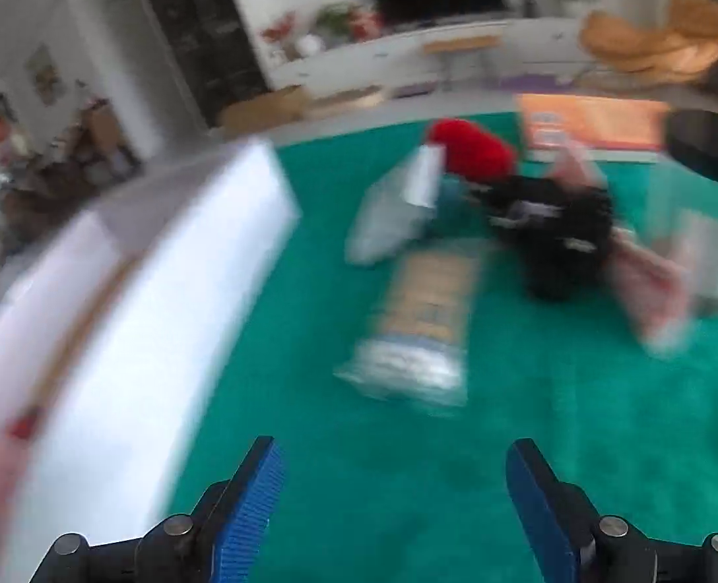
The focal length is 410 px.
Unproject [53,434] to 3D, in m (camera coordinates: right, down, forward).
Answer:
(-0.147, 0.062, 0.144)

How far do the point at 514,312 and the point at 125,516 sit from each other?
26.0cm

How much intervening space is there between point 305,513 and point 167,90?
4.699 m

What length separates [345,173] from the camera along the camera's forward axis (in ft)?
1.503

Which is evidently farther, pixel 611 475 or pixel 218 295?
pixel 218 295

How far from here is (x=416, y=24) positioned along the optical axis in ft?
7.628

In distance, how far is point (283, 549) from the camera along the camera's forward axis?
0.550 feet

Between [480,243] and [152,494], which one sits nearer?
[152,494]

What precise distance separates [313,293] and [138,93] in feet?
14.914

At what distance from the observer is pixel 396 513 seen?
0.553ft

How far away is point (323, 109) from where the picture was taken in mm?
2525

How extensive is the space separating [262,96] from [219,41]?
0.712 meters

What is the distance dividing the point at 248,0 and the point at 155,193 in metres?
2.909

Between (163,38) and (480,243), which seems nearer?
(480,243)

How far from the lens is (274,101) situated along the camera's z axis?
256.9 centimetres

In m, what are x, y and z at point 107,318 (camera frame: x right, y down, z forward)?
(-0.135, 0.010, 0.188)

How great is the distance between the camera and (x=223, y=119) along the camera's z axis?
2.770 m

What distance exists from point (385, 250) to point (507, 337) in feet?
0.382

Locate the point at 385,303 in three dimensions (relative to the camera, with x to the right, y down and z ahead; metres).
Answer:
(0.018, 0.008, 0.276)

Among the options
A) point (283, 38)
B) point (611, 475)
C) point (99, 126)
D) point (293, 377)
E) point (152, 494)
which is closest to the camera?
point (611, 475)

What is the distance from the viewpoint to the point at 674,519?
11.8 centimetres

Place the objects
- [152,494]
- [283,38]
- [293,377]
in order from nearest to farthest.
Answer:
[152,494], [293,377], [283,38]

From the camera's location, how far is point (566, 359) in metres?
0.201
